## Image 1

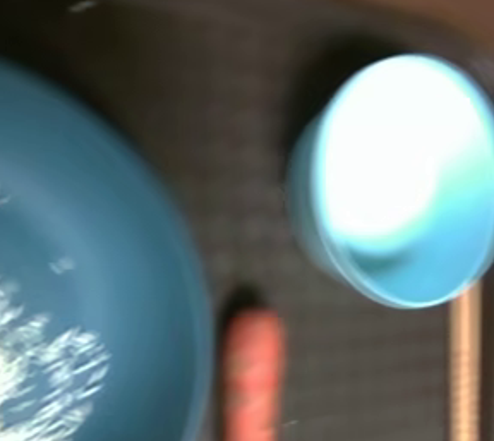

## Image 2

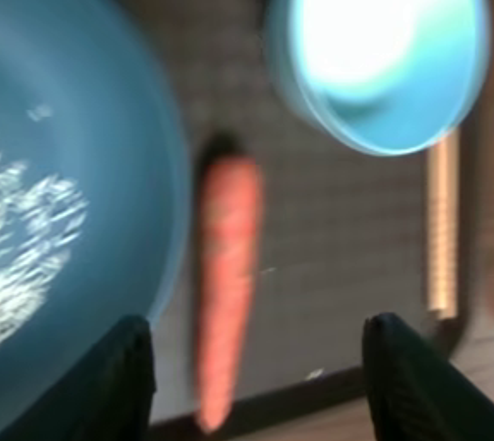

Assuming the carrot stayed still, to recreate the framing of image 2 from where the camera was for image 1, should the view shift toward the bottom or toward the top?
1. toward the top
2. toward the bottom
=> 2
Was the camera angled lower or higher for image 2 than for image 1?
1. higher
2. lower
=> 2
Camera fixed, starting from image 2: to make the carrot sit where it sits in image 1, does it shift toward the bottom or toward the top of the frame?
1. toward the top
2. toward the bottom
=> 2
